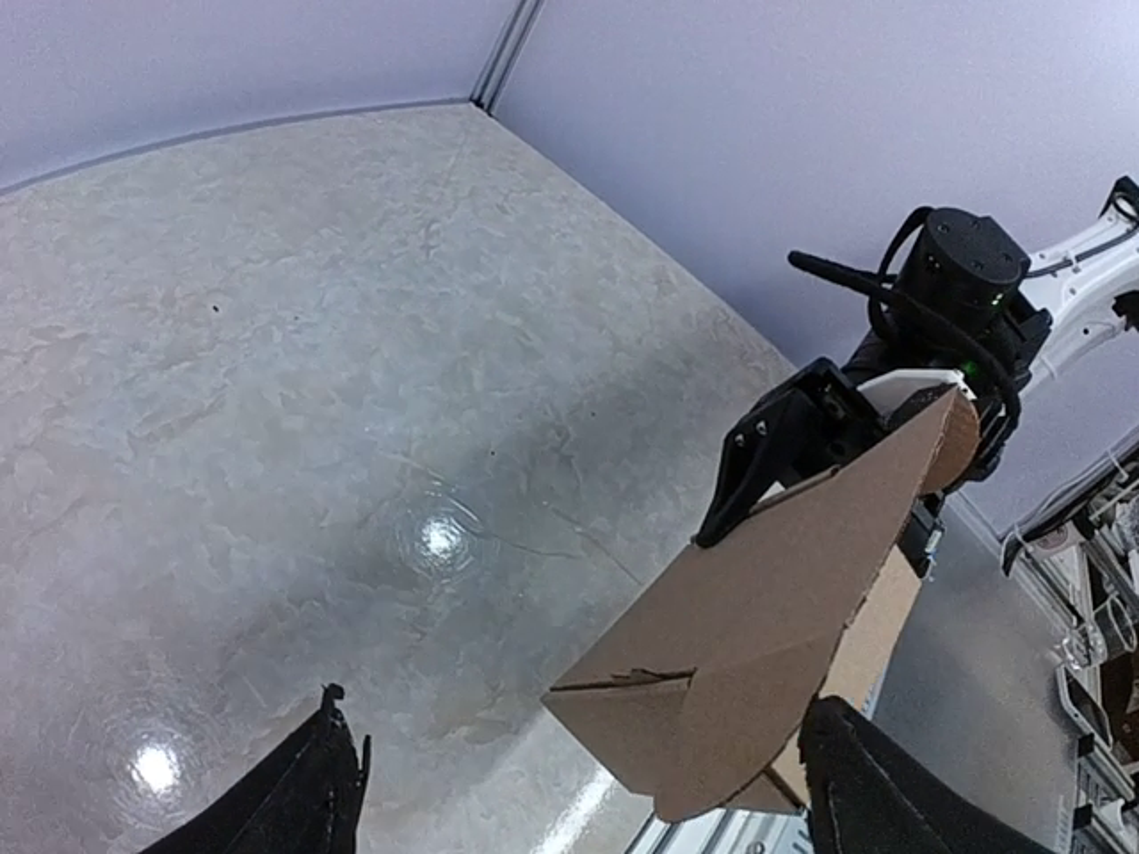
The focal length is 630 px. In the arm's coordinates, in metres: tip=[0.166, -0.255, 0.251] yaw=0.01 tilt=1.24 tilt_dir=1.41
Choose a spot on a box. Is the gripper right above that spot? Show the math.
Box: pixel (689, 694)
Spot straight below the gripper: (365, 835)
Offset right in the picture ≈ 0.051 m
Offset up in the picture ≈ 0.025 m
Picture right, in the arm's axes = (cos(yaw), sin(yaw)) = (cos(0.01), sin(0.01)) = (1.000, 0.010)
Picture up, in the arm's axes = (-sin(yaw), cos(yaw)) = (-0.010, 1.000)
Move = offset right × picture right + offset up × picture up = 0.051 × (1.000, 0.010) + 0.025 × (-0.010, 1.000) = (0.051, 0.026) m
Goal = tip + move = (0.166, -0.255) + (0.051, 0.026) = (0.217, -0.229) m
Length of the move = √(0.051² + 0.026²) = 0.057 m
Lined up (within 0.02 m)? 0.057 ≥ 0.02, so no
